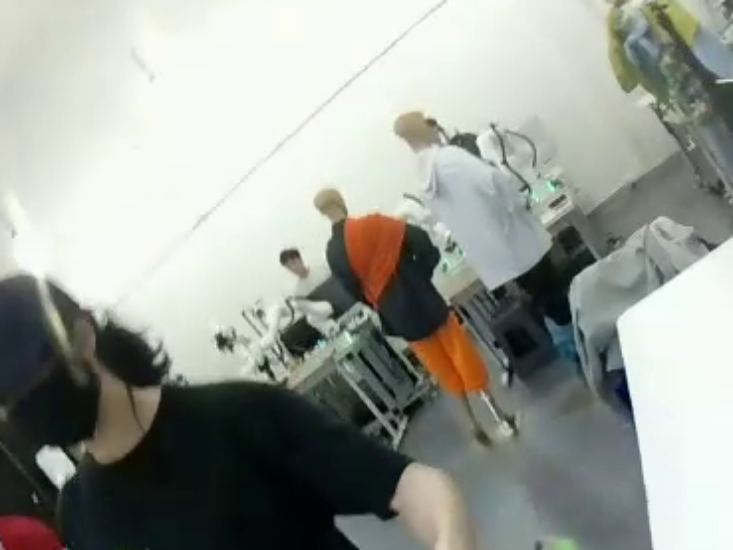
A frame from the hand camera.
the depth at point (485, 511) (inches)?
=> 125.0 in
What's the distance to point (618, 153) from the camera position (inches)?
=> 246.0 in
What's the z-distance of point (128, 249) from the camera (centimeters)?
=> 668.4 cm
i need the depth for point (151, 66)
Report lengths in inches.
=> 247.6 in
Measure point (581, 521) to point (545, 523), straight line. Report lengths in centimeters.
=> 20.5 cm
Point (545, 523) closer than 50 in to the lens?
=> No
